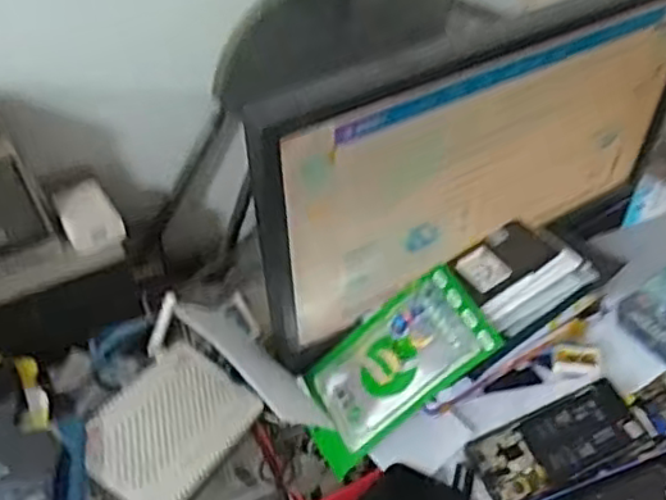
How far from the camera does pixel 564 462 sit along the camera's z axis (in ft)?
2.152

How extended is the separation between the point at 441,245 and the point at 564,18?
9.07 inches

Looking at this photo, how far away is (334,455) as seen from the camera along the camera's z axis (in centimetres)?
65.0

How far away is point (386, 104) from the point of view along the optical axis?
0.528 m

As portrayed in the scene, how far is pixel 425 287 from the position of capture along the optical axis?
662 mm

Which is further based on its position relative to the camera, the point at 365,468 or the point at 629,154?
the point at 629,154

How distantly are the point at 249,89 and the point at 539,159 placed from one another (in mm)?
282

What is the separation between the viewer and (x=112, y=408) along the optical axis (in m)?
0.628

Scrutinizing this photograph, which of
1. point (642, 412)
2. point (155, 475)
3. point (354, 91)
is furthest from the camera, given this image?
point (642, 412)

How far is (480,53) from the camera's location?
543 millimetres

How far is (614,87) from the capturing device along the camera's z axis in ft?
2.181

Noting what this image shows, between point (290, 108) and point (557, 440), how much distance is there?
393mm

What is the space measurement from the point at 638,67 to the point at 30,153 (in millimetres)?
543

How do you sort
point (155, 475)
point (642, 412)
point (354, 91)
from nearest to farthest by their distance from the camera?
point (354, 91)
point (155, 475)
point (642, 412)

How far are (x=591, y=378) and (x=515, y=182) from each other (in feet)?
0.668

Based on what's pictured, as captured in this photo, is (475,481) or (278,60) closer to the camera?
(475,481)

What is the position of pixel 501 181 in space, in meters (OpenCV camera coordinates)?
(0.155, -0.063, 0.681)

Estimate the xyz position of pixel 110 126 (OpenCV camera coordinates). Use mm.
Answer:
(-319, -183, 1179)

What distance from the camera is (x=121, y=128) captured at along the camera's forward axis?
118.4 cm

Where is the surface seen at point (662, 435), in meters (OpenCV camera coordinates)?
(0.306, 0.173, 0.674)

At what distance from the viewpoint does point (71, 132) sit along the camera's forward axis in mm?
727

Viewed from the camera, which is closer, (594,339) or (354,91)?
(354,91)

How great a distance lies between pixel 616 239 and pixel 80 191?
534 mm
